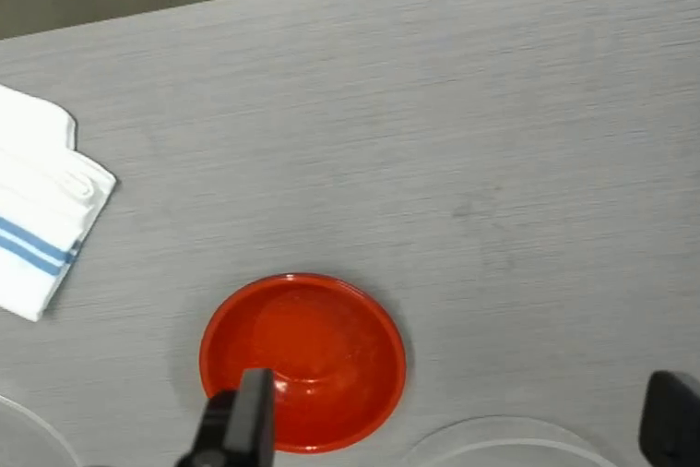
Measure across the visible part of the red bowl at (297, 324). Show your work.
True size ≈ 16.5 cm
Edge pixels: (227, 298), (385, 420)
Apparent size = √((385 - 227)² + (420 - 298)²) = 200 px
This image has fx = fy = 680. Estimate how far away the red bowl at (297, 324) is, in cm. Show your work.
Depth = focal length · true size / apparent size = 680 · 16.5 / 200 = 56.1 cm
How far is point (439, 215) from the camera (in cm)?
52.9
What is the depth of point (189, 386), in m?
0.62
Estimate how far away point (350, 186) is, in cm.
52.3
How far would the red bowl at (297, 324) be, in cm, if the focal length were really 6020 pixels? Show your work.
Depth = focal length · true size / apparent size = 6020 · 16.5 / 200 = 496.6 cm
